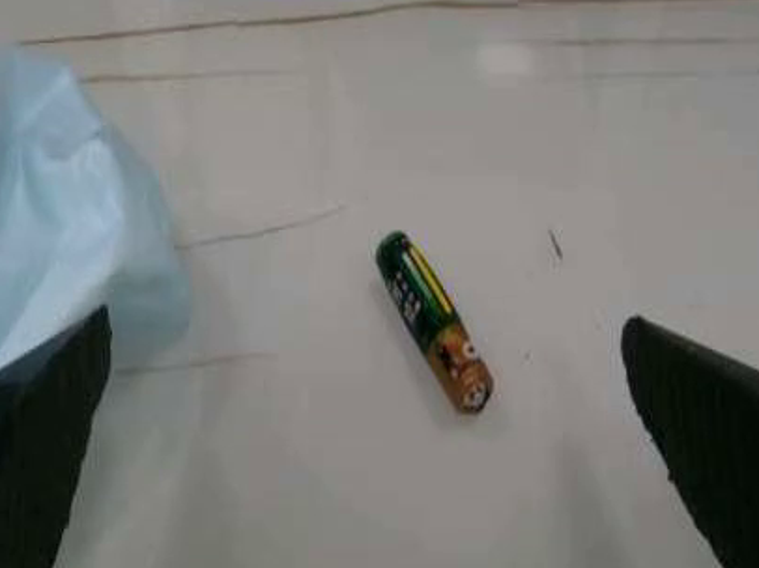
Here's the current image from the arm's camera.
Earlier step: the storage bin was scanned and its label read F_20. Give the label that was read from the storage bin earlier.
The storage bin's label read F_20.
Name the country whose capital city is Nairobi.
Nairobi is the capital of Kenya.
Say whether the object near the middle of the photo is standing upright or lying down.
Lying down
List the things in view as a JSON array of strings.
["green and copper-coloured battery", "light blue crumpled material", "two black gripper fingers", "white surface with brown lines"]
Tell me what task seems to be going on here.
The open gripper seems to be lining up to pick up a battery from a white surface.
